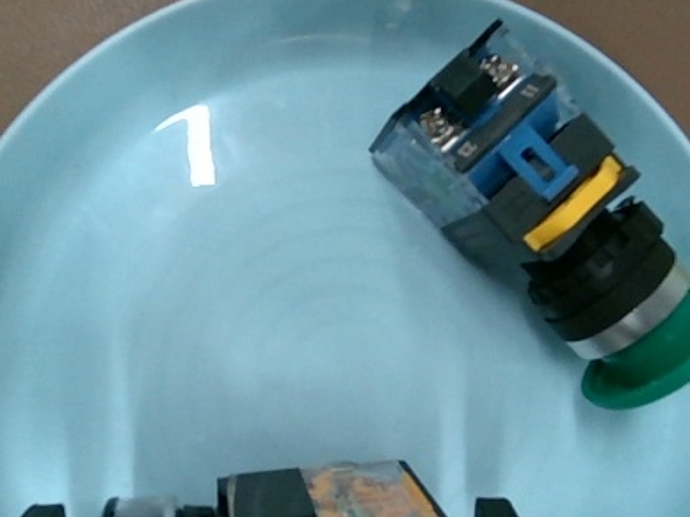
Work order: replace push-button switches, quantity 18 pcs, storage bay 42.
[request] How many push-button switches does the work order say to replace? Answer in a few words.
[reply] 18 pcs
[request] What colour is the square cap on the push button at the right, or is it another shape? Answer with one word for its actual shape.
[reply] Round
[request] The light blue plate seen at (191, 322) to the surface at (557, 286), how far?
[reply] ~8.2 centimetres
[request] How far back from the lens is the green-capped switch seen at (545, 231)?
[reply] ~13.1 centimetres
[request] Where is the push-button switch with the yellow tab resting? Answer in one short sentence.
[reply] It is resting on the plate.
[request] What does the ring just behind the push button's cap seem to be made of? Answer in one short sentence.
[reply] It seems to be made of silvery metal.
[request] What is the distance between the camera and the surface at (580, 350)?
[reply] ~14.5 centimetres
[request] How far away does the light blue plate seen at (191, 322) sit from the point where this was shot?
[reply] ~16.0 centimetres
